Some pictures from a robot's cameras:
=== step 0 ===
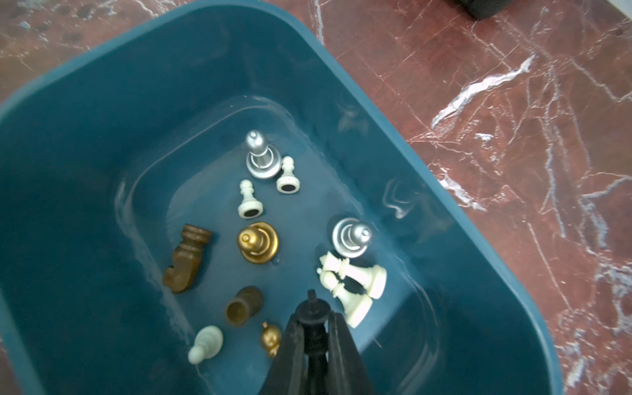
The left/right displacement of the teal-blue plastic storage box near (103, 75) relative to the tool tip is 10.5 centimeters left.
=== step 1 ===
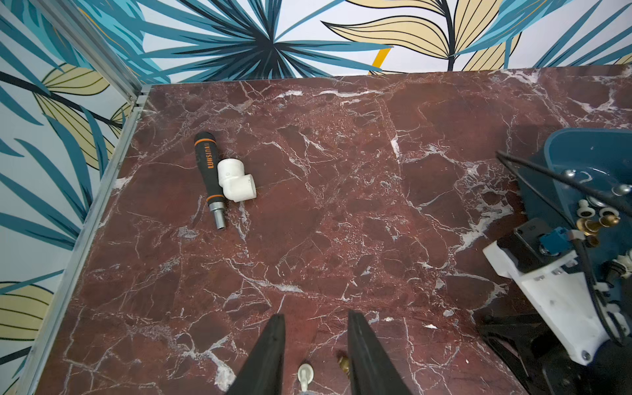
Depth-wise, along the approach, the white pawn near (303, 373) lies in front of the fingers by 7.1 centimeters.
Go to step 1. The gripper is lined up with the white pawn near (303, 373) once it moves 1.2 centimeters left and 18.0 centimeters down.
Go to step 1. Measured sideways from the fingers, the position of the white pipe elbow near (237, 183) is 11.1 centimeters left.
